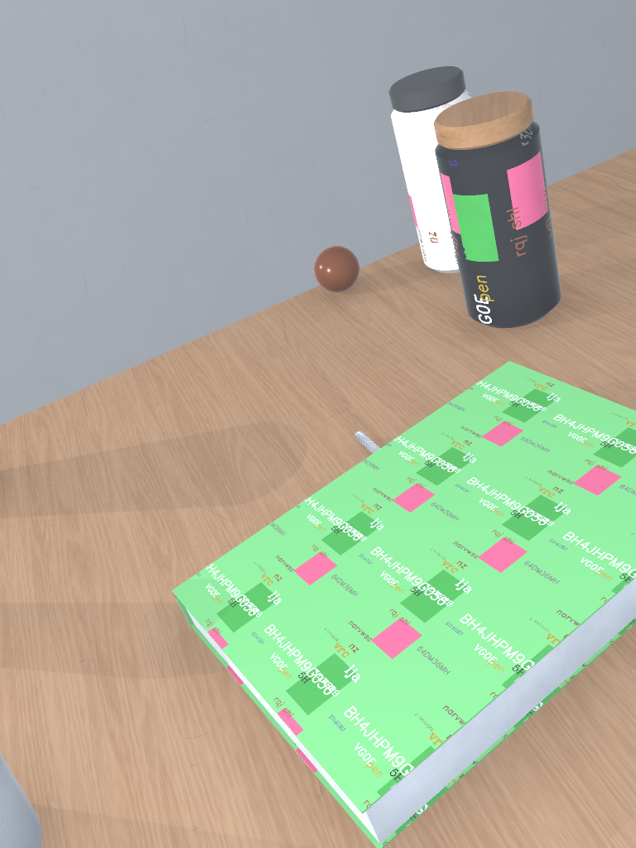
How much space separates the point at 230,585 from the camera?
435 millimetres

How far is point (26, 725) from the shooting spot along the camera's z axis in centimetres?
43.6

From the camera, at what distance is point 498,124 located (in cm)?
52.8

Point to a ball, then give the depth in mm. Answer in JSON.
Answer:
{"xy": [336, 268], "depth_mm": 709}

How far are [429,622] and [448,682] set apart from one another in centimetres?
3.4

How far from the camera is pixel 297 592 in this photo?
1.372ft

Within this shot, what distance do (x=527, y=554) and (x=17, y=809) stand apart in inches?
9.81

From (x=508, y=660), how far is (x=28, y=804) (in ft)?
0.719

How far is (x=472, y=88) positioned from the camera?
40.22 inches

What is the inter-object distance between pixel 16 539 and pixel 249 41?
604 millimetres

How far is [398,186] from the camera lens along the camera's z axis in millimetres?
1046

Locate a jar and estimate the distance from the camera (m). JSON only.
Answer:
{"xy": [498, 208], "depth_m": 0.556}

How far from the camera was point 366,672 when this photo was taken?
36.8cm

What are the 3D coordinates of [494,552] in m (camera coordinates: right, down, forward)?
(0.084, 0.061, 0.403)

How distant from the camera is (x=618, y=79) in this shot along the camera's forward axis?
3.564ft

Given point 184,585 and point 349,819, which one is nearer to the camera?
point 349,819

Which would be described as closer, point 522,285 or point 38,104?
point 522,285

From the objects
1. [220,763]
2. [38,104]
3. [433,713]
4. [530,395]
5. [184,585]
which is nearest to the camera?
[433,713]

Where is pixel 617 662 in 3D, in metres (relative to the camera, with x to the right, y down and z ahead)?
(0.130, 0.104, 0.370)
